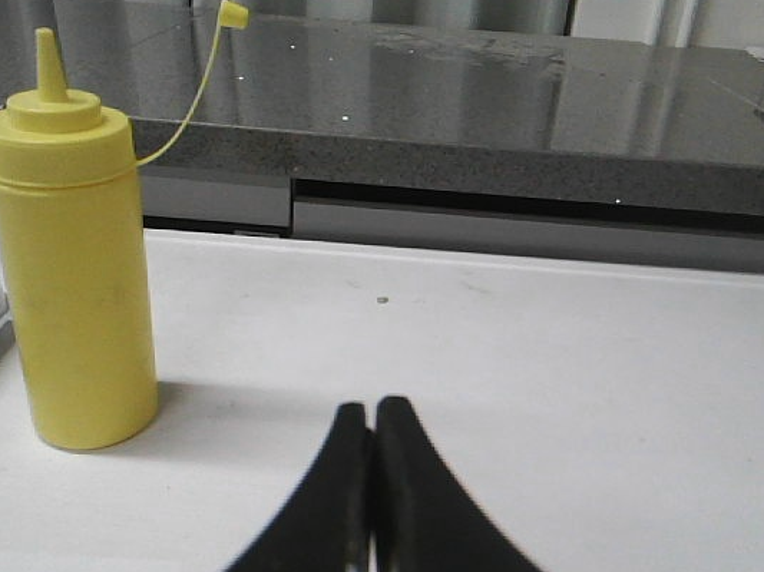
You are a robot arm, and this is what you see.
To bring the tool in line with the bottle at [63, 188], nudge it left.
The approach-axis offset between the TCP and the bottle at [63, 188] is nineteen centimetres.
